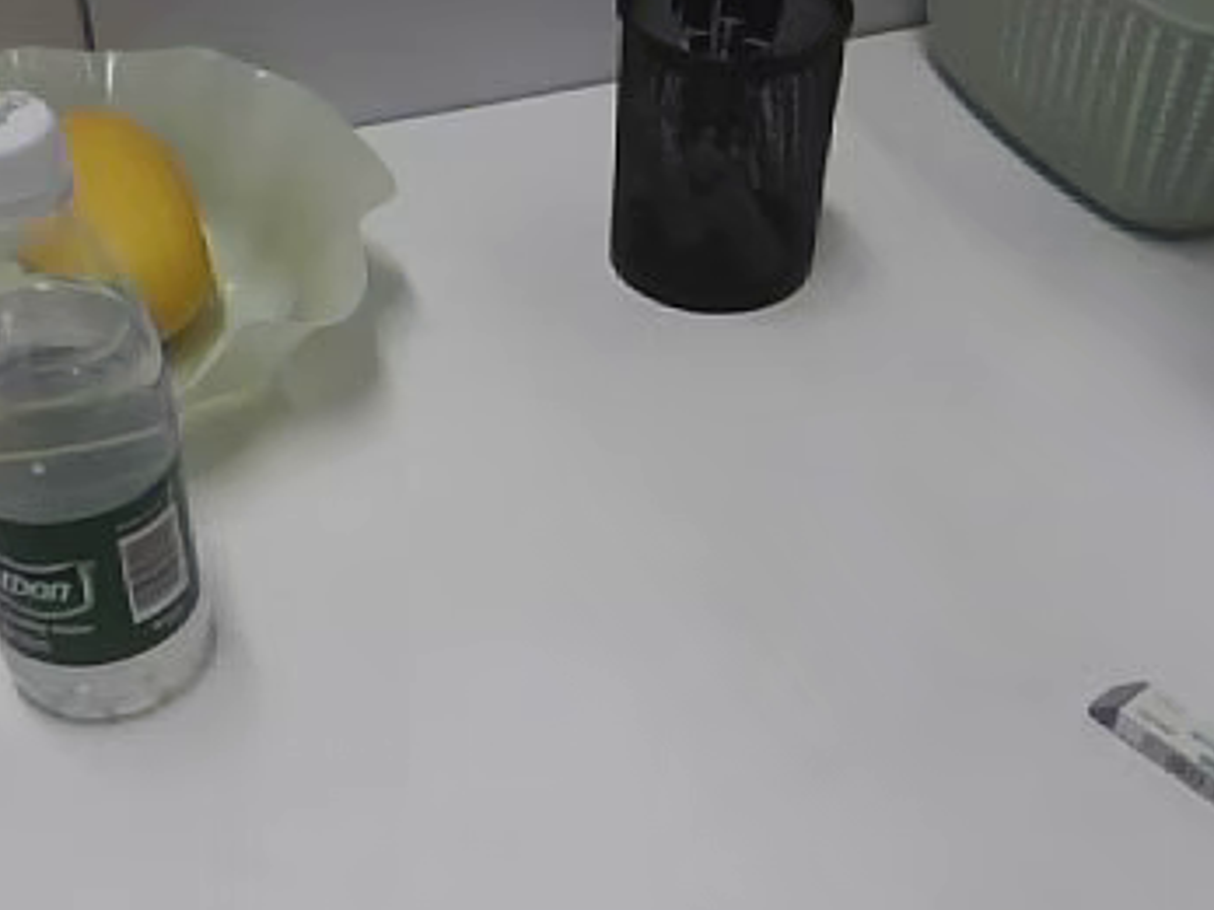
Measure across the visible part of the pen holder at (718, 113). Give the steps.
Physical size ~ 7.3 cm
Edges: (618, 133), (828, 137)
Size in the image = sqrt((828 - 618)**2 + (137 - 133)**2) = 210 px
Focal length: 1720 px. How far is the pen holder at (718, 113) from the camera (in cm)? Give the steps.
Distance from the camera = focal length * physical size / size in the image = 1720 * 7.3 / 210 = 59.8 cm
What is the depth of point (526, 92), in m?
0.742
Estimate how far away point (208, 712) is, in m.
0.488
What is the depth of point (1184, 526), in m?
0.552
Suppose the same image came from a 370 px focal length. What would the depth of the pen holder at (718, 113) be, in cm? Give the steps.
Distance from the camera = focal length * physical size / size in the image = 370 * 7.3 / 210 = 12.9 cm
